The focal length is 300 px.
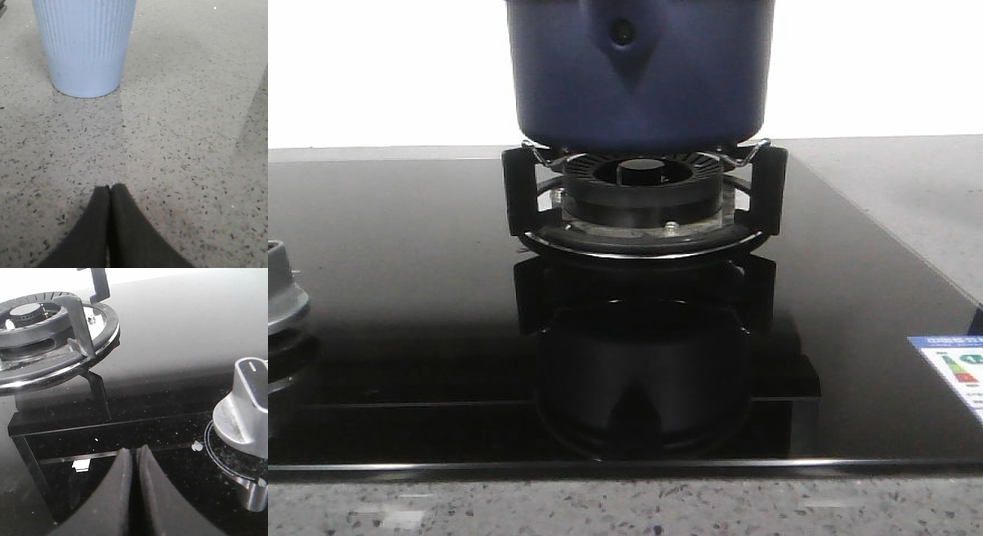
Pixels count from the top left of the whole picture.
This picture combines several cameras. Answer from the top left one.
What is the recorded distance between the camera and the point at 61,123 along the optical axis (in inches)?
7.98

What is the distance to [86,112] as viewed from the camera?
0.216 m

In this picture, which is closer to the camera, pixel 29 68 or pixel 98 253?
pixel 98 253

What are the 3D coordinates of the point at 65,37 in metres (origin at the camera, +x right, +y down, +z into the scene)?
(-0.041, -0.058, 0.176)

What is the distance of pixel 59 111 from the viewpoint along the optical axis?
0.213 meters

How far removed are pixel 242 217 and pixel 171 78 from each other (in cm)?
14.4

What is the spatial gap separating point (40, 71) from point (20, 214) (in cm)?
14.7

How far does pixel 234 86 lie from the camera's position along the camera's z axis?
268 mm

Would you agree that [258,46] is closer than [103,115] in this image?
No

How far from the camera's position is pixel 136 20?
1.254 feet

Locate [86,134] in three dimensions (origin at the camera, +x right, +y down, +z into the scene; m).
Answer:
(-0.032, 0.000, 0.197)

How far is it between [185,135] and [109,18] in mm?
91

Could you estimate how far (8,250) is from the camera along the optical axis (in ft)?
0.431

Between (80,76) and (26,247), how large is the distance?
0.384ft

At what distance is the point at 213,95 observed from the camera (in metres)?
0.253

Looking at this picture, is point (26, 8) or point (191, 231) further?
point (26, 8)

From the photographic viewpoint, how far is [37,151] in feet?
0.591

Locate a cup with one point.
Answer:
(84,38)
